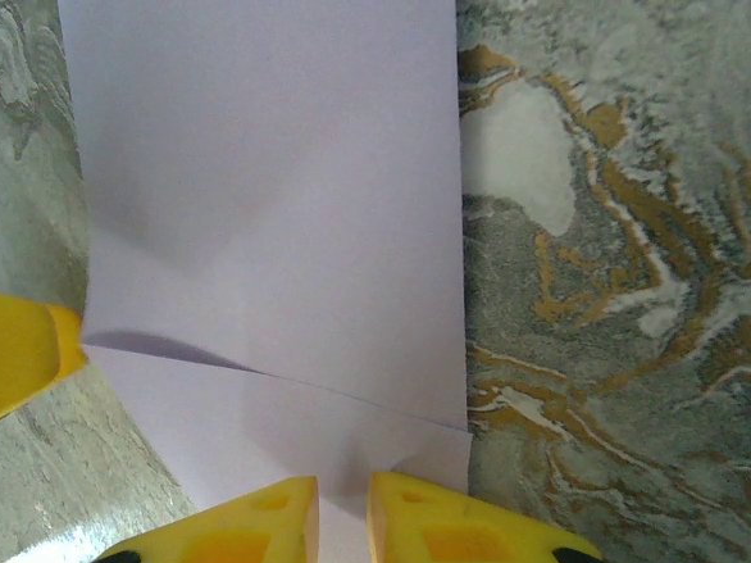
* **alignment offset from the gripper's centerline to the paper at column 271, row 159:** left by 1.4 cm, then up by 5.7 cm
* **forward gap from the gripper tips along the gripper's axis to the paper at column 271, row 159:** 2.6 cm
